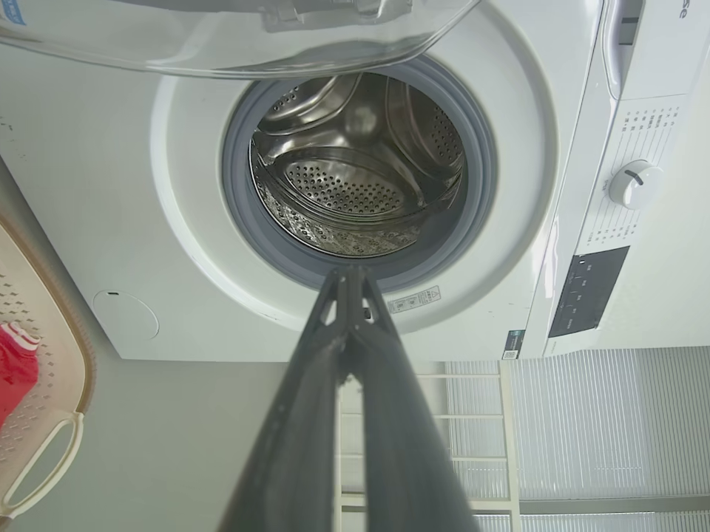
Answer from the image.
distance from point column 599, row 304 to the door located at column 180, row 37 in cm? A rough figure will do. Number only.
65
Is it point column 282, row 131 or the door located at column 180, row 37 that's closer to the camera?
door located at column 180, row 37
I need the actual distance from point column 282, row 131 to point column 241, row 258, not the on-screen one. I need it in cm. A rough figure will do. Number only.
39
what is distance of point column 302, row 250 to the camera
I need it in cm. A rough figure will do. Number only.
56
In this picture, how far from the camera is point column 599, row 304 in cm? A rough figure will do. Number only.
55
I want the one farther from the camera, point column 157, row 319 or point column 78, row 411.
point column 157, row 319
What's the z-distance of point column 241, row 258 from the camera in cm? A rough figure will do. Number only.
53
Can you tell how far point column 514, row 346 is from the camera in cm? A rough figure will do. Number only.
58
